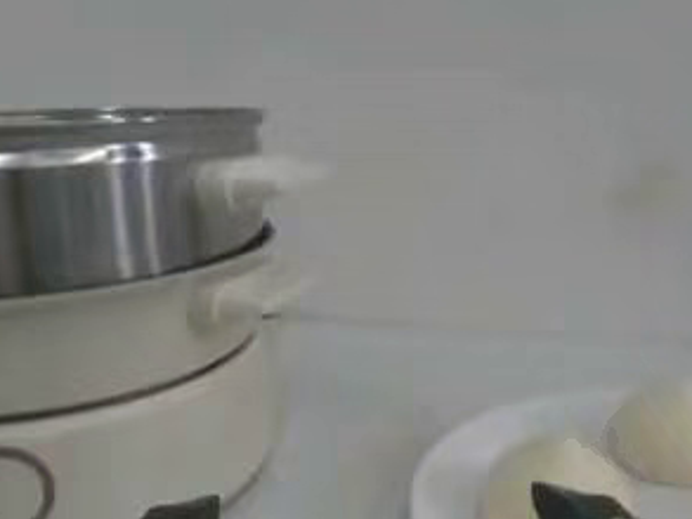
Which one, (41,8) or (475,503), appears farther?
(41,8)

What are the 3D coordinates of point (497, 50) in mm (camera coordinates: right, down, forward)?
(132, -182, 700)

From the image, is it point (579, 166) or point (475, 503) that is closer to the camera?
point (475, 503)

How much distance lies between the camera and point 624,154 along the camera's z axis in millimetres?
691

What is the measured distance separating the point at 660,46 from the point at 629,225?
0.152 metres

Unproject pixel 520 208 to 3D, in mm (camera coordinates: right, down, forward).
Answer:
(160, -45, 721)

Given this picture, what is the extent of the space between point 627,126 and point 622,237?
9.7 cm

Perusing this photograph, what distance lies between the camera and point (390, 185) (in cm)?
74.5

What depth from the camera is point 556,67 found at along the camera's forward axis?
27.15 inches

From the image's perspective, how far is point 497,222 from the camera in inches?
28.69

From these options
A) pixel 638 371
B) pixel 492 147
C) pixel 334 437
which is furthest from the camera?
pixel 492 147

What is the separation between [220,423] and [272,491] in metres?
0.068

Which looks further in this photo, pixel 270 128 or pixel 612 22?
pixel 270 128

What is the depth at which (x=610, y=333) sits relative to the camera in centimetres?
72.4

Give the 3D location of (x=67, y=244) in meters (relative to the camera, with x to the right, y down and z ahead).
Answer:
(-0.124, -0.006, 0.347)

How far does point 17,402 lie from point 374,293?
1.487 feet

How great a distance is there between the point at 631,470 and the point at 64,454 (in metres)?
0.334

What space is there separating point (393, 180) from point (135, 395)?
1.357 ft

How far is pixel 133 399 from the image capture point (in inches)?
15.18

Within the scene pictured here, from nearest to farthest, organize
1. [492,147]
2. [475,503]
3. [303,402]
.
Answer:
[475,503], [303,402], [492,147]

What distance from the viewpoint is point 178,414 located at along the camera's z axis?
40.1 cm

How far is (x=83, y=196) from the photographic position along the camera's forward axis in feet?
1.143

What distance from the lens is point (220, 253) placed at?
1.339 ft
